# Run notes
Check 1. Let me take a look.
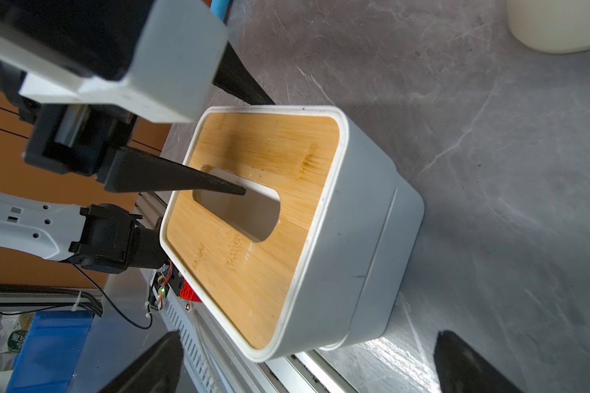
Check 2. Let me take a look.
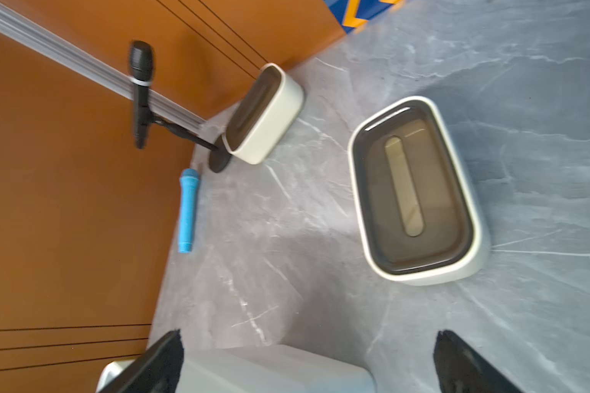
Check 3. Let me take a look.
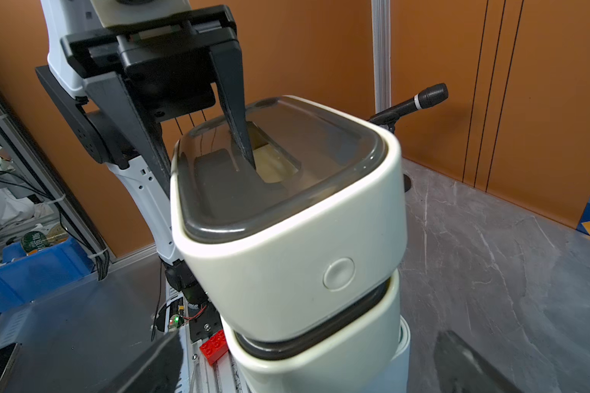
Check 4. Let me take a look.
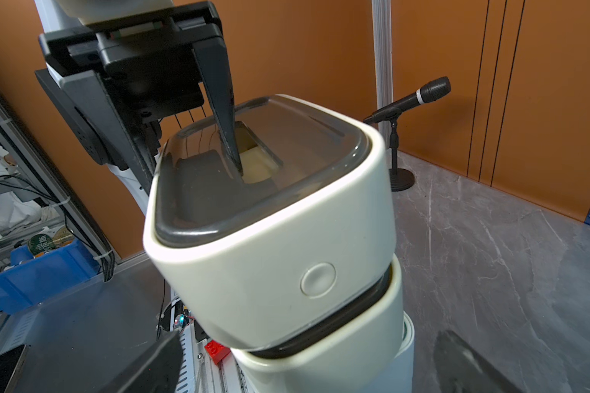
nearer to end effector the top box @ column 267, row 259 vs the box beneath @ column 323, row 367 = the top box
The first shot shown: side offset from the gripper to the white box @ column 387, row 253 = 5.2 centimetres to the right
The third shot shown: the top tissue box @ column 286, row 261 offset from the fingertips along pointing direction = 1.9 centimetres
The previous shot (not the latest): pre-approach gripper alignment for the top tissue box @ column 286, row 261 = 0.9 centimetres to the left, then 2.1 centimetres up
